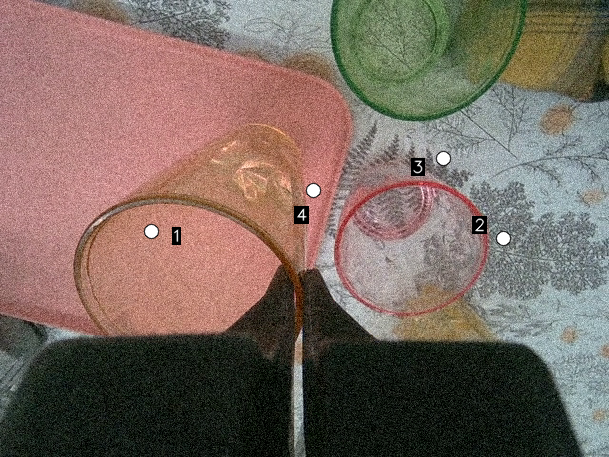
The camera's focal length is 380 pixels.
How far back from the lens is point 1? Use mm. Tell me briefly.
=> I'd say 156 millimetres.
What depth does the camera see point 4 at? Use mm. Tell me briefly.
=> Maybe 286 millimetres.
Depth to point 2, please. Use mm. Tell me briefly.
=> 295 millimetres, roughly.
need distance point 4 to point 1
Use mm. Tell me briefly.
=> Straight line: 151 millimetres.
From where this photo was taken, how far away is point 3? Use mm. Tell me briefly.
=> It's about 274 millimetres away.
